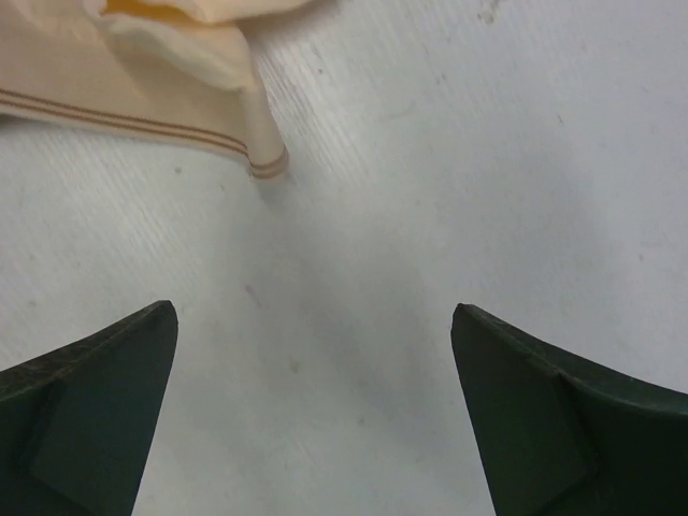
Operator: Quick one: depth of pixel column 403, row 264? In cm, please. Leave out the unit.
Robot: 22.1
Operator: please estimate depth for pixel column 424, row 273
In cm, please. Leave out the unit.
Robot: 22.3
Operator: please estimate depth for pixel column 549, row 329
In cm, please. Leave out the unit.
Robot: 23.7
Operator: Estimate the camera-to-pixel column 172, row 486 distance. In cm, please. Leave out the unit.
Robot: 22.5
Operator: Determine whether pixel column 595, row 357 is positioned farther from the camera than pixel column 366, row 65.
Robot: yes
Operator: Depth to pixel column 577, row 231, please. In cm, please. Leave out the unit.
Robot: 22.9
